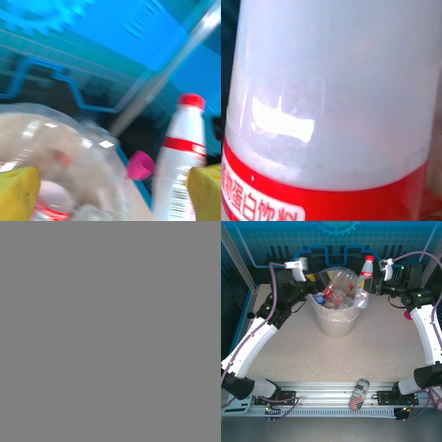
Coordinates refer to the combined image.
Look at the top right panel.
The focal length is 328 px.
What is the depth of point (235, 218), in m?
0.064
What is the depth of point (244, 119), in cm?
6.1
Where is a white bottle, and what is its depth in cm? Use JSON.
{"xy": [337, 86], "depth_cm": 5.5}
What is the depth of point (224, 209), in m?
0.068
